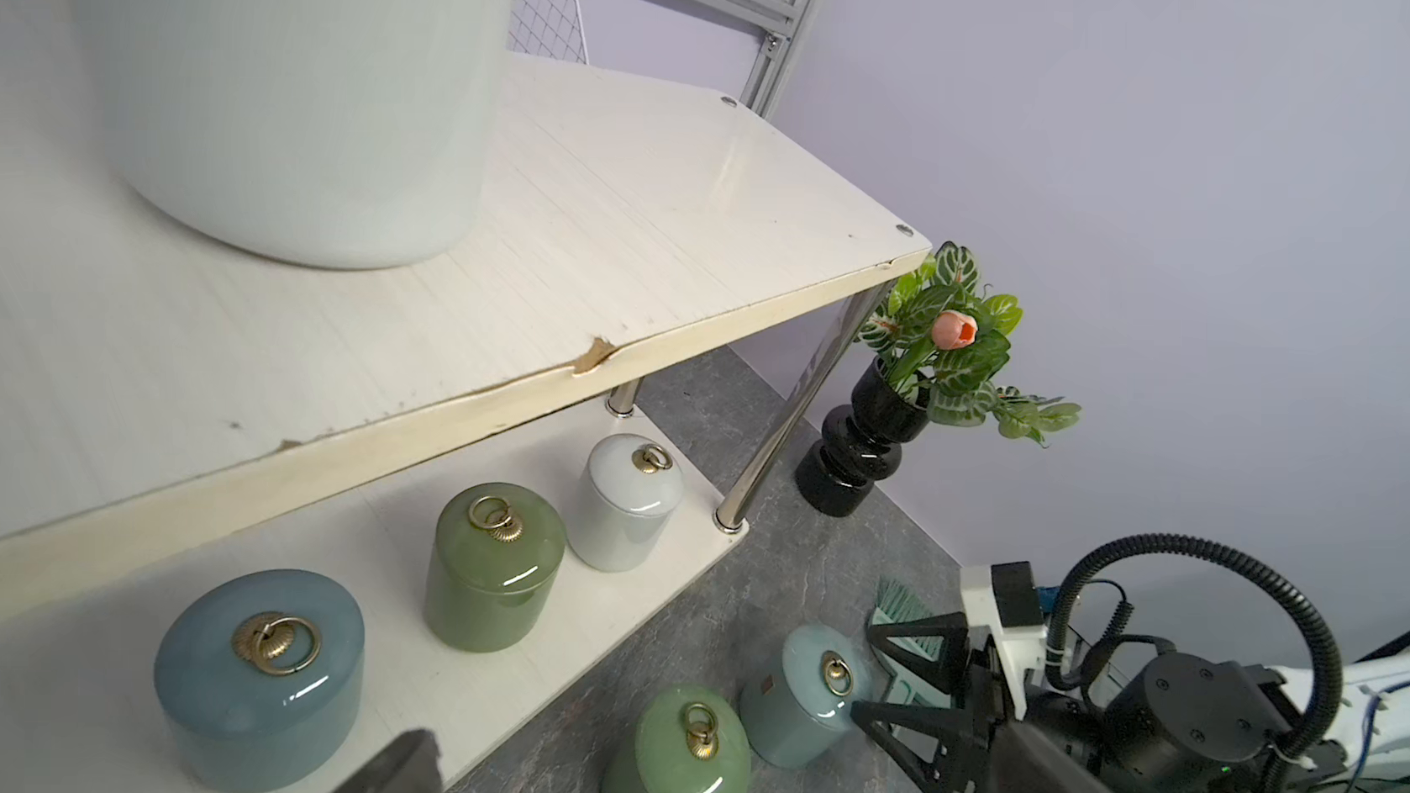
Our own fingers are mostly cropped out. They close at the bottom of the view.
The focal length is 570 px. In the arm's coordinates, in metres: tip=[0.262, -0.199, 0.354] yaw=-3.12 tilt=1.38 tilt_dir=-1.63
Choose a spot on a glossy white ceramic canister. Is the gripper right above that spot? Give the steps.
Glossy white ceramic canister: at (296, 70)
Going straight down, the gripper lands at: (704, 760)
Offset right in the picture ≈ -0.098 m
Offset up in the picture ≈ 0.072 m
Picture right, in the arm's axes = (cos(yaw), sin(yaw)) = (cos(-3.12), sin(-3.12)) = (-1.000, -0.022)
Picture up, in the arm's axes = (-sin(yaw), cos(yaw)) = (0.022, -1.000)
Move = offset right × picture right + offset up × picture up = -0.098 × (-1.000, -0.022) + 0.072 × (0.022, -1.000) = (0.100, -0.070) m
Target = tip + move = (0.262, -0.199) + (0.100, -0.070) = (0.362, -0.269) m
Length of the move = √(0.100² + (-0.070)²) = 0.122 m
Lined up (within 0.02 m)? 0.122 ≥ 0.02, so no
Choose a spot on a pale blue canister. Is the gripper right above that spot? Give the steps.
Pale blue canister: at (256, 665)
Going straight down, the gripper lands at: (704, 760)
Offset right in the picture ≈ -0.129 m
Offset up in the picture ≈ 0.088 m
Picture right, in the arm's axes = (cos(yaw), sin(yaw)) = (cos(-3.12), sin(-3.12)) = (-1.000, -0.022)
Picture up, in the arm's axes = (-sin(yaw), cos(yaw)) = (0.022, -1.000)
Move = offset right × picture right + offset up × picture up = -0.129 × (-1.000, -0.022) + 0.088 × (0.022, -1.000) = (0.131, -0.085) m
Target = tip + move = (0.262, -0.199) + (0.131, -0.085) = (0.393, -0.284) m
Length of the move = √(0.131² + (-0.085)²) = 0.156 m
Lined up (within 0.02 m)? 0.156 ≥ 0.02, so no
